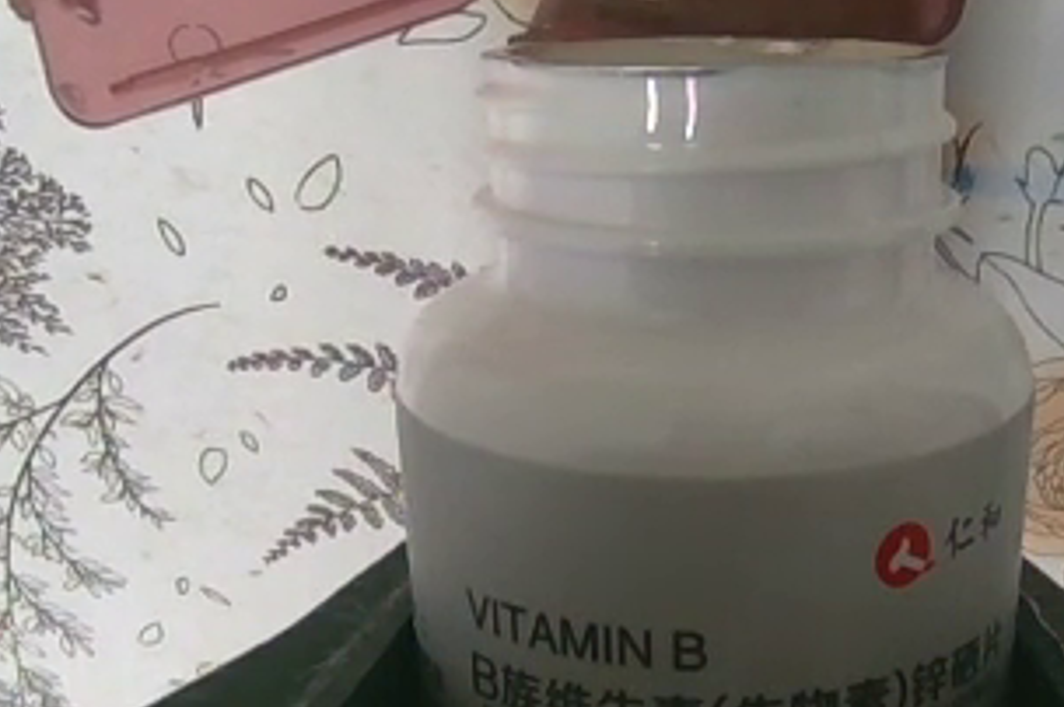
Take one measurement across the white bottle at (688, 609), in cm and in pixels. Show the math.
Physical span ≈ 4.5 cm
Endpoints: (418, 609), (1013, 609)
Apparent span = 1013 - 418 = 595 px
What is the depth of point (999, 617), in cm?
10.5
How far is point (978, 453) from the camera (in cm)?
9.5
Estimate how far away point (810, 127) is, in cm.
8.9
